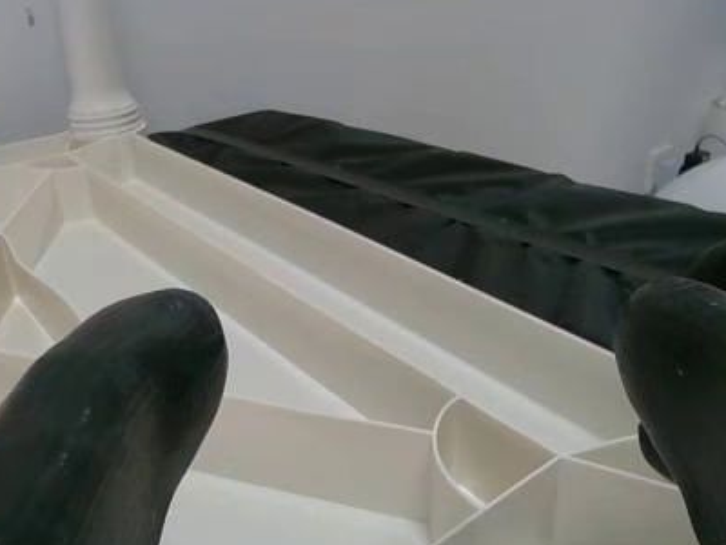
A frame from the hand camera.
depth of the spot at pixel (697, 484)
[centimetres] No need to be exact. 8 centimetres.
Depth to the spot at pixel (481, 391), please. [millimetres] 254 millimetres.
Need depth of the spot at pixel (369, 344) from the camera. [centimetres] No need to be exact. 25 centimetres.
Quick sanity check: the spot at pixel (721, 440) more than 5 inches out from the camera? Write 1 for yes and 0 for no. 0
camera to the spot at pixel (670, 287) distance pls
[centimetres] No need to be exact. 9 centimetres.
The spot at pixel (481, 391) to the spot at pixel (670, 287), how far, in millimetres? 165 millimetres.
